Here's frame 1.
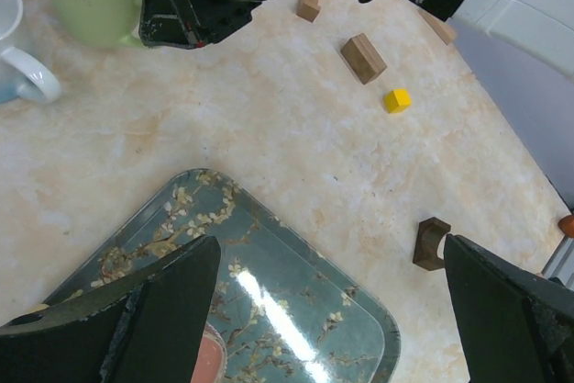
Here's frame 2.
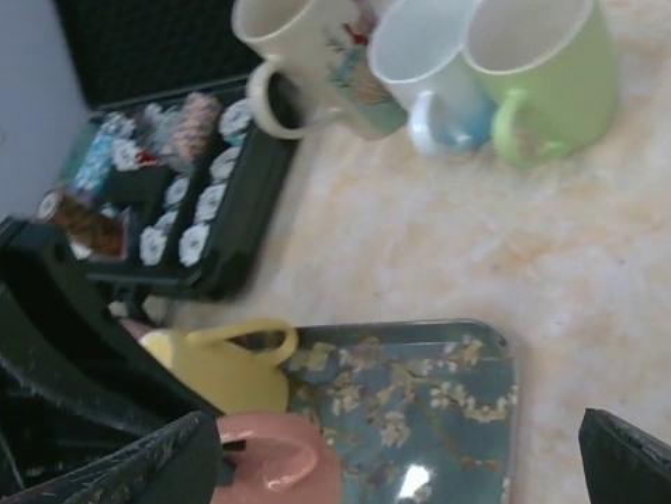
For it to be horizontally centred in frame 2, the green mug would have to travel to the left.
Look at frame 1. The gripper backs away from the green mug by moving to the right.
